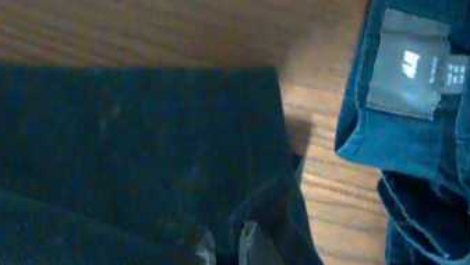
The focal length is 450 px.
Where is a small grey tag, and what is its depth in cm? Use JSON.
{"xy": [419, 74], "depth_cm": 18.3}
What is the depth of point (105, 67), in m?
0.225
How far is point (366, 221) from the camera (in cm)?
23.8
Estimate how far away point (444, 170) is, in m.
0.184
